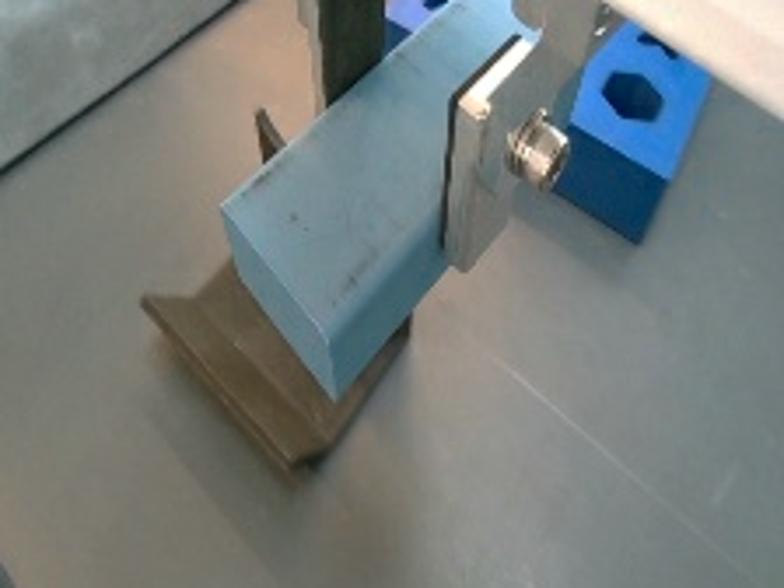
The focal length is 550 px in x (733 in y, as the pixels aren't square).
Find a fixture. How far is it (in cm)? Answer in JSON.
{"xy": [253, 386], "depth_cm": 30.6}
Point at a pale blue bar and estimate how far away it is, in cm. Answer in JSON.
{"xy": [351, 229], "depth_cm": 12.6}
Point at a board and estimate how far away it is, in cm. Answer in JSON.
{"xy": [631, 134], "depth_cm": 36.5}
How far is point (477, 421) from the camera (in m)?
0.323
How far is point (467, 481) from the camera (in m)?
0.306
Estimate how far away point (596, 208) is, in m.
0.391
